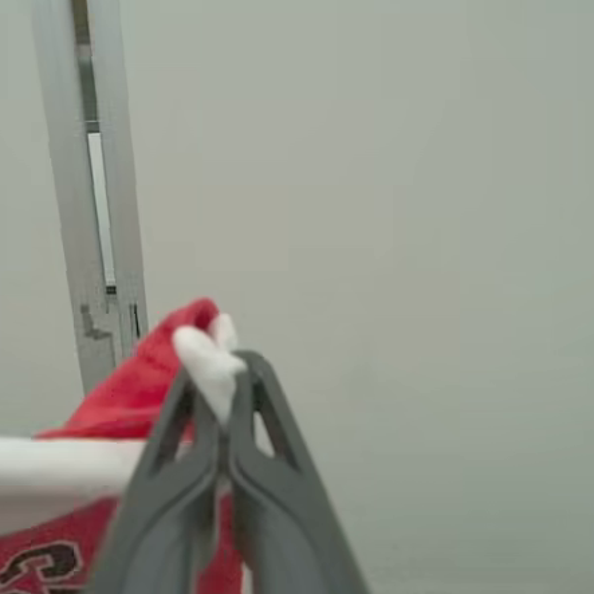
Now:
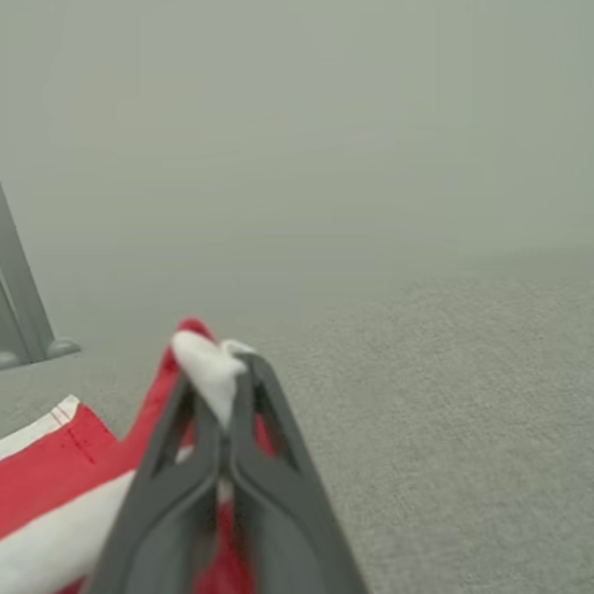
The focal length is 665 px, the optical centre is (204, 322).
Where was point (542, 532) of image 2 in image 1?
out of view
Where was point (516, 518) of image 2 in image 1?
out of view
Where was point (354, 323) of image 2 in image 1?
out of view
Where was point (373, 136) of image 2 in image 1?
[532, 394]
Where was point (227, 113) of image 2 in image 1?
[384, 344]
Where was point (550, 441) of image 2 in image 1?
out of view
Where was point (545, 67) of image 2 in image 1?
out of view
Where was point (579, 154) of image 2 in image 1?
out of view
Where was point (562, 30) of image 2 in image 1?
out of view
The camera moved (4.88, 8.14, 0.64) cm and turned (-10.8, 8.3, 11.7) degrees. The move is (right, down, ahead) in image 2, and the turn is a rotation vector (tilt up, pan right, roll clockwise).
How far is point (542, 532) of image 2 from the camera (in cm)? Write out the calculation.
Match in image 1: out of view, so can't triangulate
Depth by eye ≈ 25.2 cm
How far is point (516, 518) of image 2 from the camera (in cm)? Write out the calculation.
Match in image 1: out of view, so can't triangulate
Depth by eye ≈ 26.1 cm
